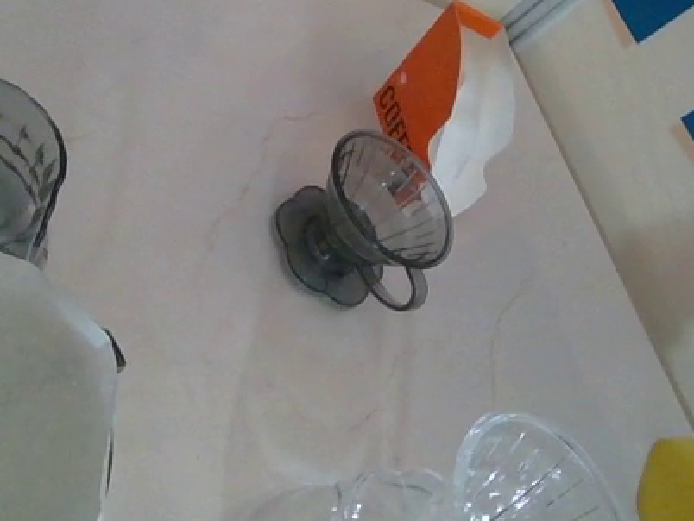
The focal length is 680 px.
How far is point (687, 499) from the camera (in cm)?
8.3
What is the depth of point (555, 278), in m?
0.691
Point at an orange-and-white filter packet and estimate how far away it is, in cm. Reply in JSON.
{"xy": [449, 118], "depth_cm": 54.5}
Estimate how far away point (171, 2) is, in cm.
54.2
